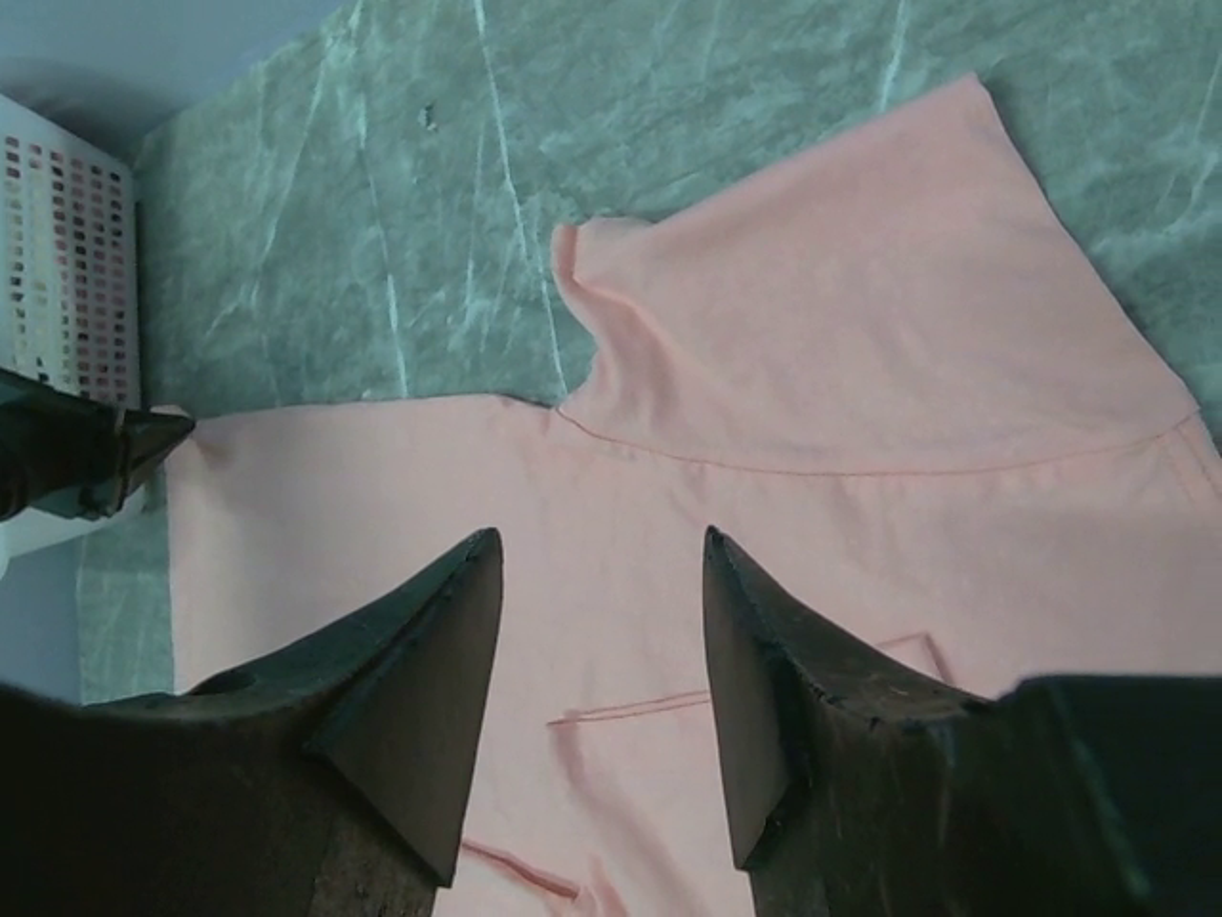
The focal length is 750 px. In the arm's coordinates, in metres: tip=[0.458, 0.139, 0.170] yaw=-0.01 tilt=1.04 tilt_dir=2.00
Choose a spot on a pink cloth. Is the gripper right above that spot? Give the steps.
Pink cloth: at (867, 367)
Where the gripper would land: (858, 512)
Offset right in the image ≈ 0.004 m
Offset up in the image ≈ 0.052 m
Image right, in the arm's axes = (cos(yaw), sin(yaw)) = (cos(-0.01), sin(-0.01)) = (1.000, -0.010)
Image up, in the arm's axes = (-sin(yaw), cos(yaw)) = (0.010, 1.000)
Move = offset right · image right + offset up · image up = 0.004 · (1.000, -0.010) + 0.052 · (0.010, 1.000) = (0.005, 0.052) m
New position = tip + move = (0.458, 0.139) + (0.005, 0.052) = (0.463, 0.191) m
Distance to move = √(0.005² + 0.052²) = 0.052 m
Lined up (within 0.02 m)? 0.052 ≥ 0.02, so no
